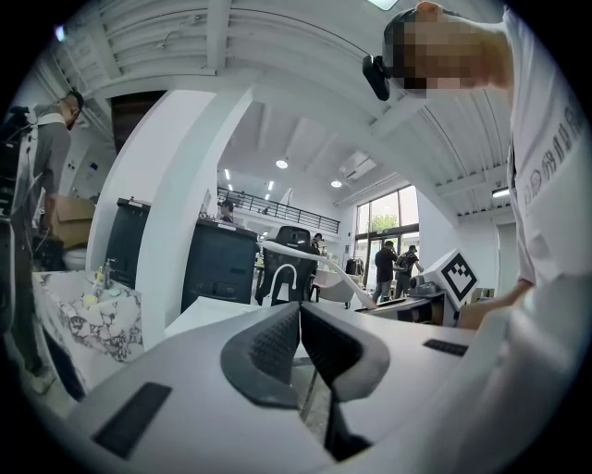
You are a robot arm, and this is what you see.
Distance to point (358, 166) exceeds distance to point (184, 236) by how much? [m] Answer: 4.39 m.
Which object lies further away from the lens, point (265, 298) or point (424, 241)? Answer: Point (424, 241).
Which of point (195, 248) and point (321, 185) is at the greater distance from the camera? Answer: Point (321, 185).
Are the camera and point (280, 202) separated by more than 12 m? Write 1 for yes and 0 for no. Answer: 0
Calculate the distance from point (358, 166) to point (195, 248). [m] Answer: 6.05 m.
